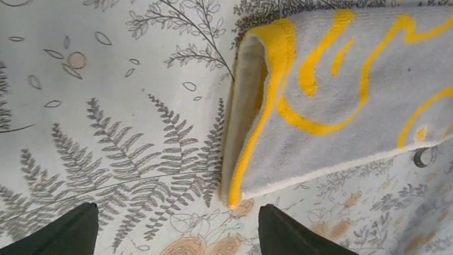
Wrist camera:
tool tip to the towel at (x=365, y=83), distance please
17.0 cm
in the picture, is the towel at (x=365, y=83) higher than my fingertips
yes
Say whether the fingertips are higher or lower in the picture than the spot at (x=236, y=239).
higher
